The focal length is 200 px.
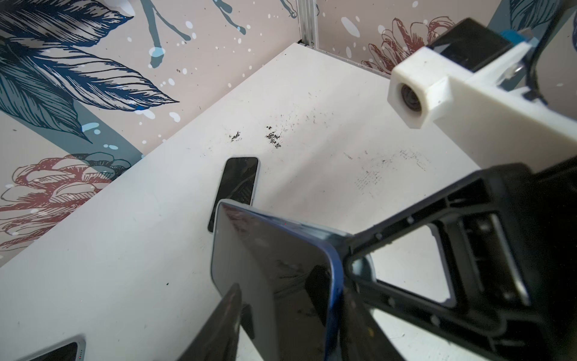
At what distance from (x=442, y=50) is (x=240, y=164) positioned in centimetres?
35.1

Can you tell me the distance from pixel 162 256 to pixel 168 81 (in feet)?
1.161

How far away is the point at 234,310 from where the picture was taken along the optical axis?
8.0 cm

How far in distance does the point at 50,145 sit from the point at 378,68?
745 mm

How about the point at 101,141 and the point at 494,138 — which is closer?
the point at 494,138

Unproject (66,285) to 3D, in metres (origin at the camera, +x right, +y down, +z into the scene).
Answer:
(-0.389, 0.181, 0.357)

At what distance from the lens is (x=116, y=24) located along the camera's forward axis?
36.3 centimetres

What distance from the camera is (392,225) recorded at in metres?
0.093

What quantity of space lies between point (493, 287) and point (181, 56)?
0.572 m

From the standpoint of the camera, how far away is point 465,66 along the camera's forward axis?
0.097m

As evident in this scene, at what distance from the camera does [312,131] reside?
1.414 ft

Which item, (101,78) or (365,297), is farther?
(101,78)

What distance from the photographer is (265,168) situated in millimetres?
406

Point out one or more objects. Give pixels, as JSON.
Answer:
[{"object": "held cased phone", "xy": [271, 265]}]

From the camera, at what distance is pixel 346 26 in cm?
53.9

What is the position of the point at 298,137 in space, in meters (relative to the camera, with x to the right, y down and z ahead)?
(0.024, -0.078, 0.430)

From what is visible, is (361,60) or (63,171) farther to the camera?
(361,60)

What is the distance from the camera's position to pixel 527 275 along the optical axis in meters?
0.066
